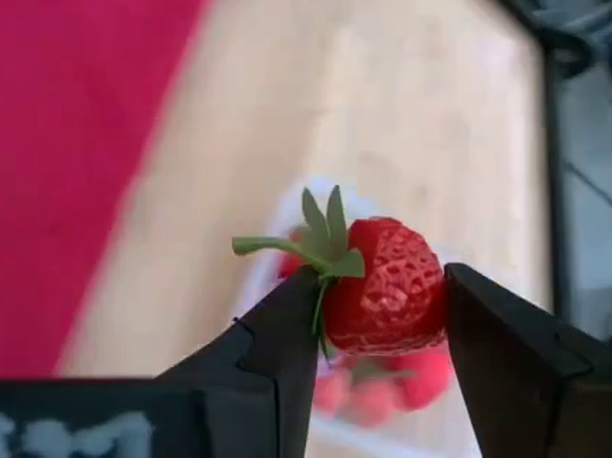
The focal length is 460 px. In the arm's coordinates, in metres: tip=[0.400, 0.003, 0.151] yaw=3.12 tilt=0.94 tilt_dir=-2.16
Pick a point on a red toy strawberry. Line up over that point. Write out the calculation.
Red toy strawberry: pixel (386, 288)
Where the gripper would land: (381, 282)
Error right in the picture: about -0.010 m
Error up in the picture: about -0.005 m
Picture right, in the arm's axes = (cos(yaw), sin(yaw)) = (cos(3.12), sin(3.12)) = (-1.000, 0.022)
Picture up, in the arm's axes = (-sin(yaw), cos(yaw)) = (-0.022, -1.000)
Move = error right * picture right + error up * picture up = -0.010 * (-1.000, 0.022) + (-0.005) * (-0.022, -1.000) = (0.010, 0.005) m
Goal = tip + move = (0.400, 0.003) + (0.010, 0.005) = (0.410, 0.008) m
Distance to move = sqrt(0.010^2 + 0.005^2) = 0.011 m
Lined up already (within 0.02 m)? 0.011 < 0.02, so yes
